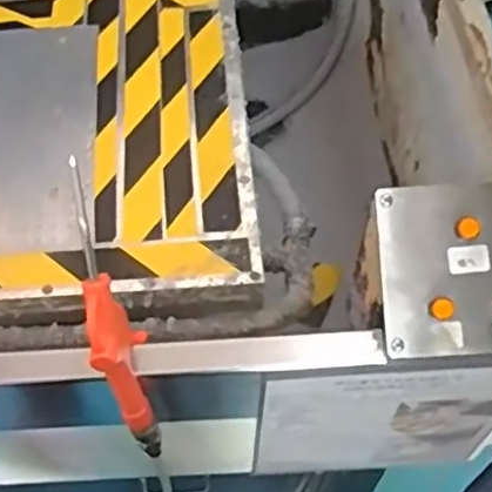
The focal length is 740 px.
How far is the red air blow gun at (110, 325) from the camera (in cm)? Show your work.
Endpoints: (72, 156), (155, 457)
Actual size ≈ 23.5 cm
Apparent size = √((155 - 72)² + (457 - 156)²) = 312 px
Distance = focal length × actual size / apparent size = 740 × 23.5 / 312 = 55.7 cm
